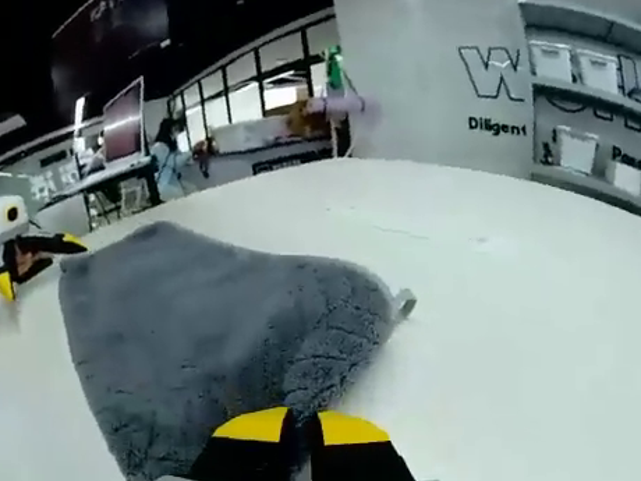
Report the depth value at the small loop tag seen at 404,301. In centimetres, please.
Roughly 19.6cm
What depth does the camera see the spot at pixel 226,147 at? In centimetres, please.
Roughly 231.7cm
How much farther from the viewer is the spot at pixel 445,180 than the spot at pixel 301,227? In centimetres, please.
Roughly 25.9cm
